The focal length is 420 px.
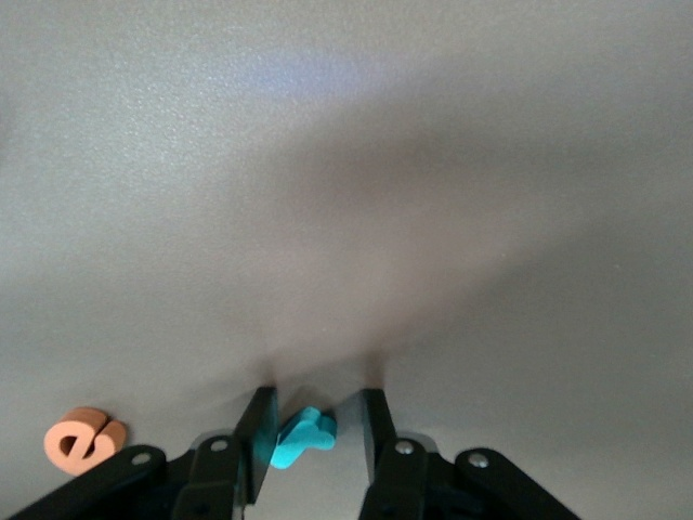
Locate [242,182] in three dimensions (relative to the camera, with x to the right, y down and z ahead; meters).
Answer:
(-0.034, -0.025, 0.134)

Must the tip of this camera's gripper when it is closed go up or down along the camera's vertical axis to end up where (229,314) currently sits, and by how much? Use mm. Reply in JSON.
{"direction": "up", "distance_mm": 41}

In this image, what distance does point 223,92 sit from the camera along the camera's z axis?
0.413 feet

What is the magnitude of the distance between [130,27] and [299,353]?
0.379ft

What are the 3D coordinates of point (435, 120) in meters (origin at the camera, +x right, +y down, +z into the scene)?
(0.026, -0.043, 0.127)

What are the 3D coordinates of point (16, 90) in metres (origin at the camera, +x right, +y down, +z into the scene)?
(-0.102, -0.052, 0.127)

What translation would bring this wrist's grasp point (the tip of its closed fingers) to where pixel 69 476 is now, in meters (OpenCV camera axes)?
(-0.104, 0.028, 0.006)

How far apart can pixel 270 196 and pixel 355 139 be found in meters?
0.033

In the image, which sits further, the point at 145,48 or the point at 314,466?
the point at 314,466

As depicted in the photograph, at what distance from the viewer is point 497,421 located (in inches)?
6.23

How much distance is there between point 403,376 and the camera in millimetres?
153

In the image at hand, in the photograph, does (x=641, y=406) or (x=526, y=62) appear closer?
(x=526, y=62)

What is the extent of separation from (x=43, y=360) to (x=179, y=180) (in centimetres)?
8.9

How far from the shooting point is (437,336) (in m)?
0.148

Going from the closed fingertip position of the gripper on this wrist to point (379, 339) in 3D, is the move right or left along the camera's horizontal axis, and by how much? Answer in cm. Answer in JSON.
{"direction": "right", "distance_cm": 2.2}

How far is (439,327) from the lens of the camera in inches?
5.78

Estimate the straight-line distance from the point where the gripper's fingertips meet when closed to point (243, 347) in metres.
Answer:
0.042

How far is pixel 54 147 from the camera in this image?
0.432ft

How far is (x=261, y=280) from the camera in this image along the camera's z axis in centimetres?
14.3

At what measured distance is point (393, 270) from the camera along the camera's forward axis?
0.463 feet

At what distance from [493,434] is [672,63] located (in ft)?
0.446

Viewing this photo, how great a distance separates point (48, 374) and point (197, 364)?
0.058 m

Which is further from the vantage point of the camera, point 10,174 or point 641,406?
point 641,406

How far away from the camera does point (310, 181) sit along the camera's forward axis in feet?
0.437

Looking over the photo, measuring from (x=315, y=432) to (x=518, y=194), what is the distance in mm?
108

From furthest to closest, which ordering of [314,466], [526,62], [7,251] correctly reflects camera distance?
1. [314,466]
2. [7,251]
3. [526,62]

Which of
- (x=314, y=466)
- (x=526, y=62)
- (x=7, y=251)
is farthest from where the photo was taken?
(x=314, y=466)
